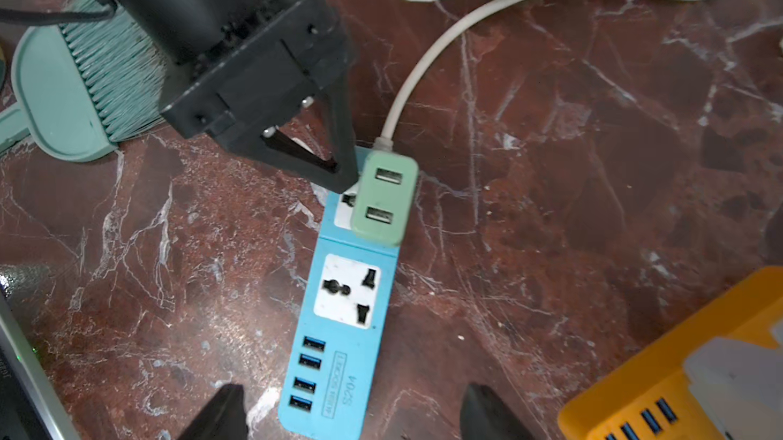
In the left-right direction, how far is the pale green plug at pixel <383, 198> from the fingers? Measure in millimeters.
Roughly 13 mm right.
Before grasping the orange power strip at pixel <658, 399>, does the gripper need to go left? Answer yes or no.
no
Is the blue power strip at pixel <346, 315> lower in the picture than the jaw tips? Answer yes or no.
No.
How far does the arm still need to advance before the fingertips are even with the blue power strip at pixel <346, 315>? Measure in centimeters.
9.5 cm ahead.
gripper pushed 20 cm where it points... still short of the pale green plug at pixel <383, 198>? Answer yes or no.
no
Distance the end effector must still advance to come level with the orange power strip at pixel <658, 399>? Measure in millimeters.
62 mm along the approach axis.
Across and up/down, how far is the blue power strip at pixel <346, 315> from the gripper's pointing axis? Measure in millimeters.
To line the gripper up with the blue power strip at pixel <346, 315> in its own frame, it should move 5 mm left and 64 mm down.
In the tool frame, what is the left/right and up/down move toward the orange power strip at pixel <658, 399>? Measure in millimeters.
The gripper should go 157 mm right and 85 mm down.
